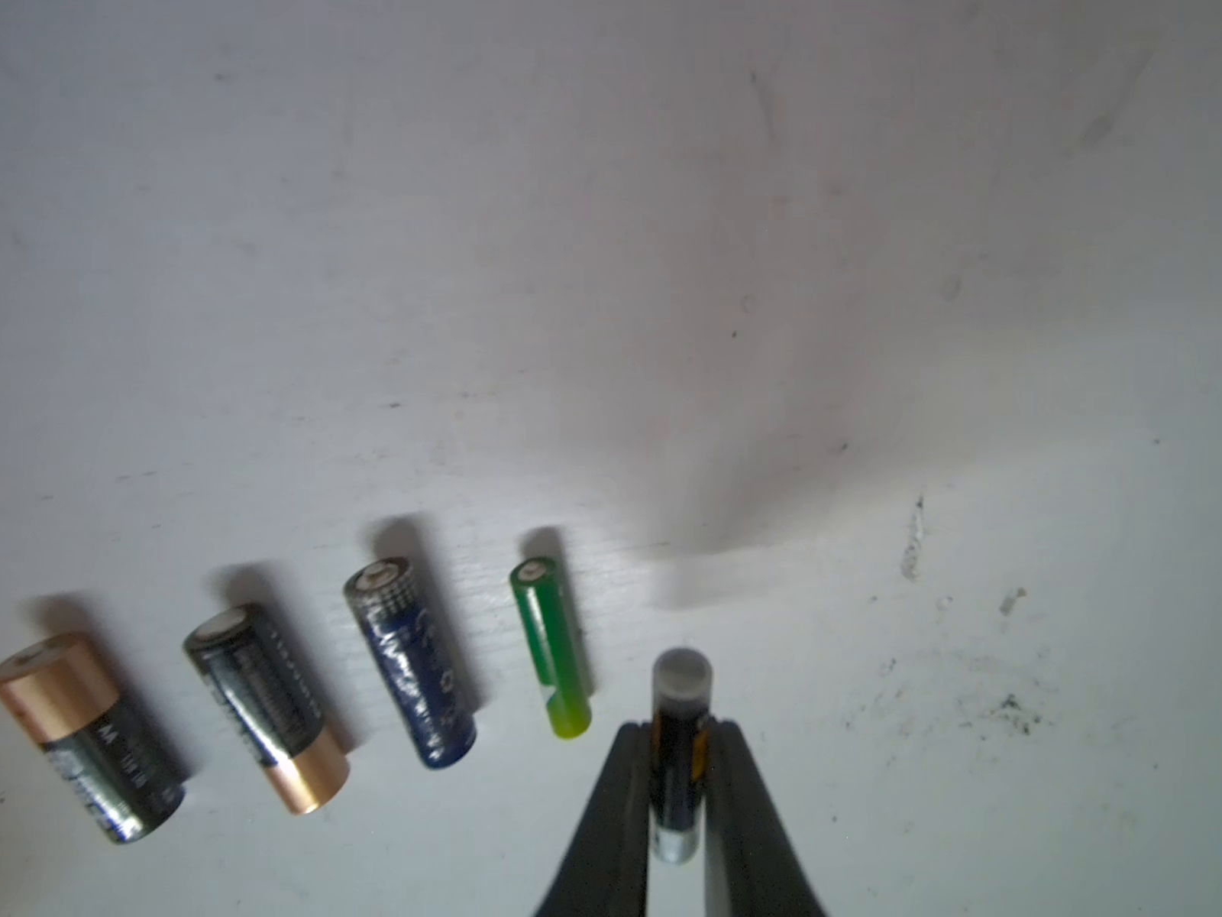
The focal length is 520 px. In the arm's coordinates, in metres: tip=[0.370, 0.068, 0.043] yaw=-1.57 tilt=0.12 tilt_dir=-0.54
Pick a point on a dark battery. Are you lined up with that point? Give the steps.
Dark battery: pixel (679, 746)
Going straight down, the gripper lands at: (672, 748)
Offset right in the picture: about 0.001 m
Offset up in the picture: about 0.010 m
Picture right, in the arm's axes = (cos(yaw), sin(yaw)) = (cos(-1.57), sin(-1.57)) = (0.001, -1.000)
Picture up, in the arm's axes = (-sin(yaw), cos(yaw)) = (1.000, 0.001)
Move = offset right * picture right + offset up * picture up = 0.001 * (0.001, -1.000) + 0.010 * (1.000, 0.001) = (0.010, -0.001) m
Target = tip + move = (0.370, 0.068) + (0.010, -0.001) = (0.380, 0.067) m
Length of the move = sqrt(0.010^2 + (-0.001)^2) = 0.010 m
Lined up (within 0.02 m)? 0.010 < 0.02, so yes
